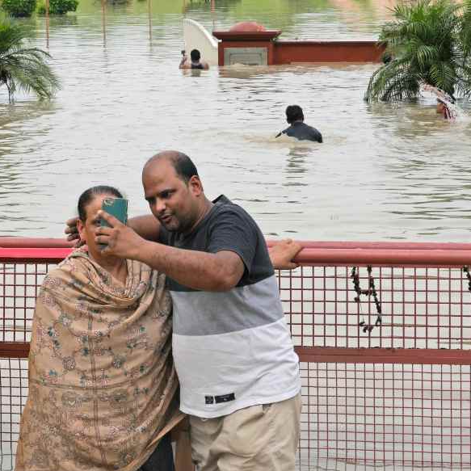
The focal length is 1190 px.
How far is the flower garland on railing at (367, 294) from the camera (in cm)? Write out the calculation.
Opposite edges: (358, 267), (369, 333)
True size ~ 27.2 cm
Size in the image = sqrt((369 - 358)**2 + (333 - 267)**2) = 67 px
Distance = focal length * true size / size in the image = 1190 * 27.2 / 67 = 483.1 cm
